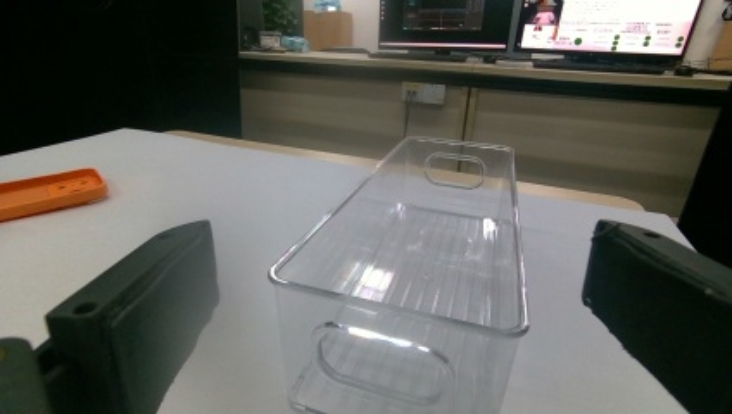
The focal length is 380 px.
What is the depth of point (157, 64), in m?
1.47
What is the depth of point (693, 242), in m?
1.12
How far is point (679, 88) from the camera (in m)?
1.01
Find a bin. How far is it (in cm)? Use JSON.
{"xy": [415, 259], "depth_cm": 30.0}
